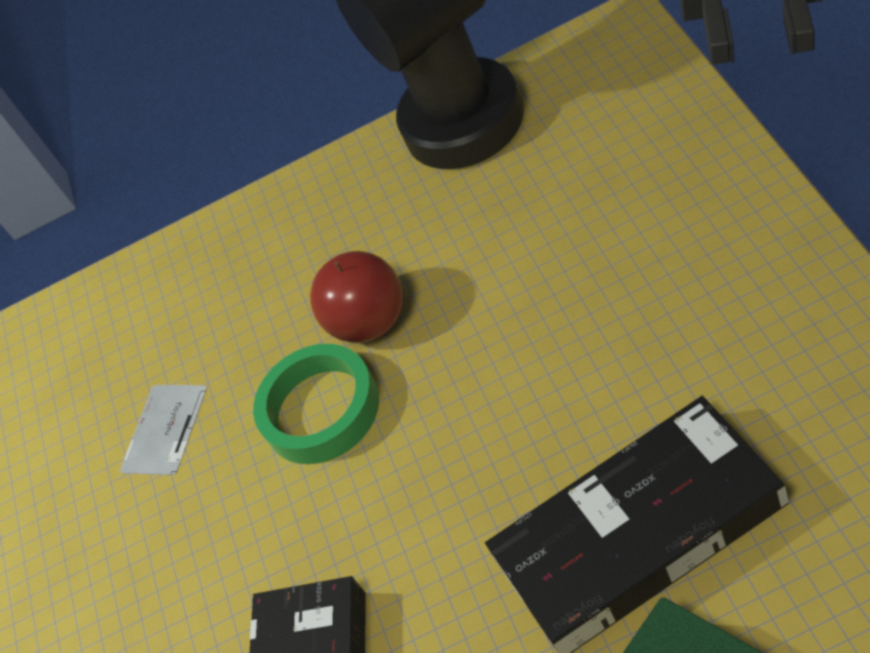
Out of the card seen at (163, 429) and point (675, 448), the one further from the camera is the card seen at (163, 429).
From the look of it, the box seen at (636, 525) is 90 centimeters from the camera.
Along the camera's viewing axis, point (290, 608) is 95 centimeters out.
The distance from the camera to point (300, 217) is 122 centimeters.
Given point (838, 192) and point (70, 155), the farther one from the lens is point (70, 155).
